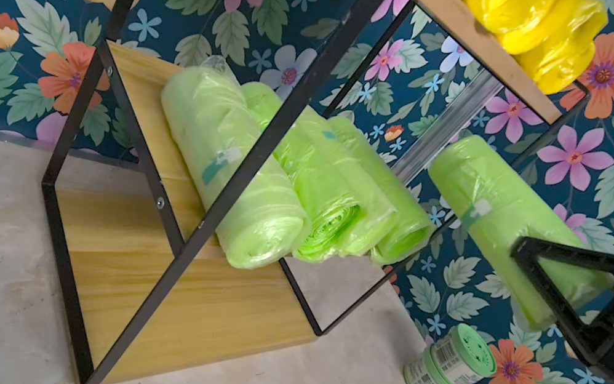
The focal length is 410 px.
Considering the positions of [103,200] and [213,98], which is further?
[103,200]

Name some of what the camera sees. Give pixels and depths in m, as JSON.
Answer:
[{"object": "shelf", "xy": [157, 287], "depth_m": 0.249}]

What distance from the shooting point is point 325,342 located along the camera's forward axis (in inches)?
21.00

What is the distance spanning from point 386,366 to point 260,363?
8.86 inches

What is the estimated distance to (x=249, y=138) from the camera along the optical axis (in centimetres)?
25.9

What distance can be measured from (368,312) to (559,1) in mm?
484

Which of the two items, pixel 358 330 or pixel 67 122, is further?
pixel 358 330

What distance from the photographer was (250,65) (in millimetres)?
546

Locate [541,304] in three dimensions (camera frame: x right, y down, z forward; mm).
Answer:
(137, 63, 251)

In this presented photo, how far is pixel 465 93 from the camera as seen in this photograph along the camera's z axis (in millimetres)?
779

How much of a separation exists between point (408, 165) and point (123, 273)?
600mm

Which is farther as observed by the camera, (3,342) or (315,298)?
(315,298)

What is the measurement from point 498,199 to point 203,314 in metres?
0.297

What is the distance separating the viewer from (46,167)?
0.391 metres

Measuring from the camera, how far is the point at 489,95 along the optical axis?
0.765 metres

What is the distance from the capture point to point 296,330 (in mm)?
500

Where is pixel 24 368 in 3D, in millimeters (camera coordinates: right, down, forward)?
(-212, 125, 290)

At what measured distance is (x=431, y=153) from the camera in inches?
31.94
